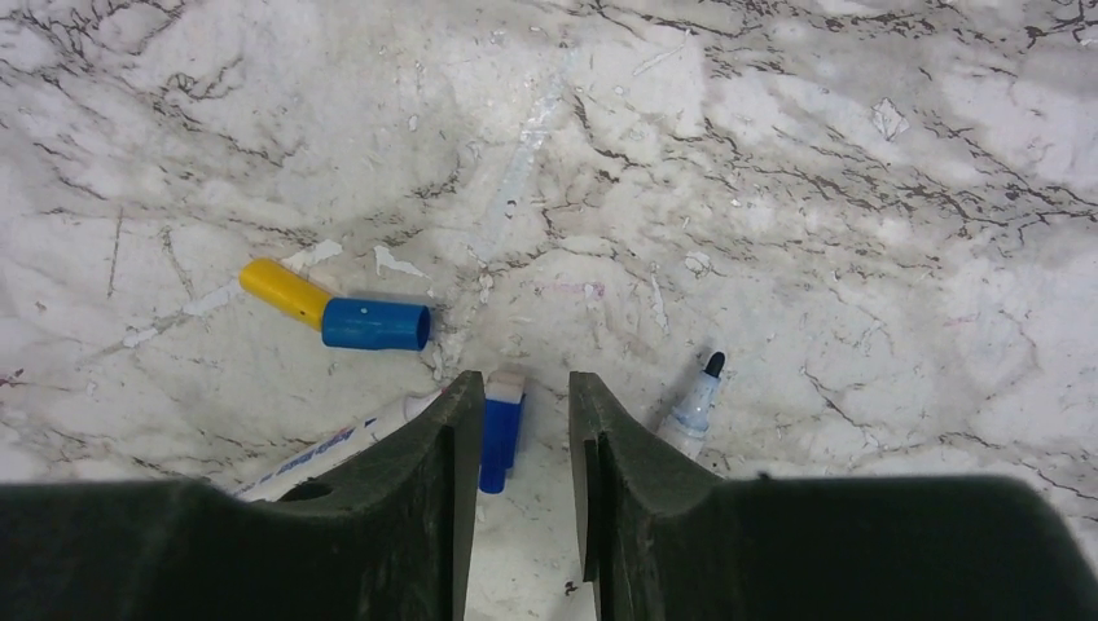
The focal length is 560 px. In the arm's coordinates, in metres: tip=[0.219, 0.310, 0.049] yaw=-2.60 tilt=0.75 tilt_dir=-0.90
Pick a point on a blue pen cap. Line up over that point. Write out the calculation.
Blue pen cap: at (364, 324)
Where the gripper would land: (543, 355)
Gap right in the image ~ -0.054 m
Gap up in the image ~ 0.013 m
Image right, in the arm's axes = (cos(yaw), sin(yaw)) = (cos(-2.60), sin(-2.60)) = (-0.857, -0.516)
Image up, in the arm's axes = (-sin(yaw), cos(yaw)) = (0.516, -0.857)
Move = gap right * image right + gap up * image up = -0.054 * (-0.857, -0.516) + 0.013 * (0.516, -0.857) = (0.053, 0.017) m
New position = tip + move = (0.219, 0.310) + (0.053, 0.017) = (0.272, 0.327) m
Distance to move = sqrt(0.053**2 + 0.017**2) = 0.056 m
Lined up to begin with (within 0.02 m)? 0.056 >= 0.02, so no
